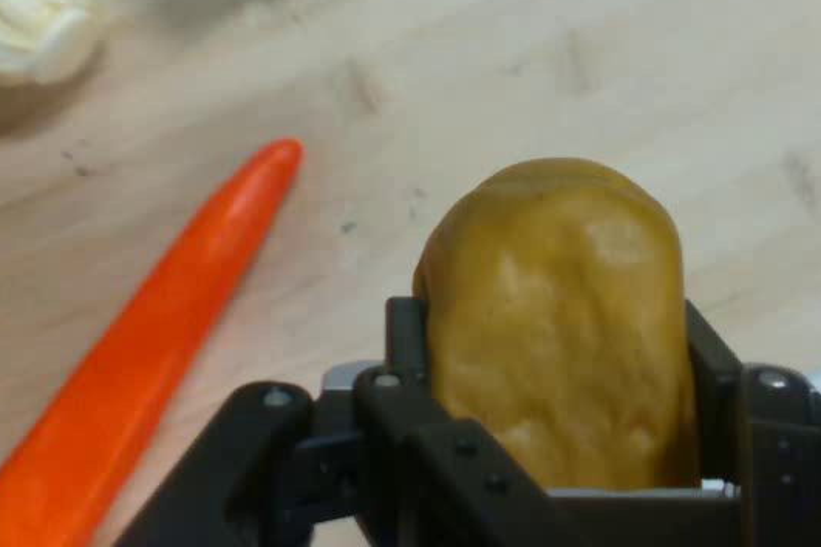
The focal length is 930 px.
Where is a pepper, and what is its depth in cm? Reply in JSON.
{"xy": [548, 280], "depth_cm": 15.1}
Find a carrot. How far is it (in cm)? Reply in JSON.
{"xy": [50, 496], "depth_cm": 29.4}
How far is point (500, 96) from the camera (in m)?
0.336
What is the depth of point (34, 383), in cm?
32.6
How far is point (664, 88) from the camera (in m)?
0.334
